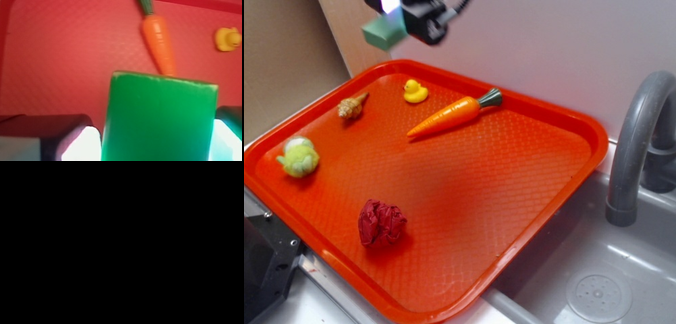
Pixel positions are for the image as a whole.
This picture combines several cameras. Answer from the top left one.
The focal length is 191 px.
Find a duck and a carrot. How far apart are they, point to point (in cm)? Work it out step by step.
Duck: at (227, 39), depth ≈ 25.4 cm
Carrot: at (158, 38), depth ≈ 23.0 cm
Gap across the image ≈ 9.6 cm
Depth gap = 25.4 − 23.0 = 2.4 cm
Distance = √(gap across the image² + depth gap²) = √(9.6² + 2.4²) = 9.9 cm
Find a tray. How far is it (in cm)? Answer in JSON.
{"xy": [4, 9], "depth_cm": 20.8}
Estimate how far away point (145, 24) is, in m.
0.23
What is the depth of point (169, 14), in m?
0.25
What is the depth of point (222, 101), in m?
0.26
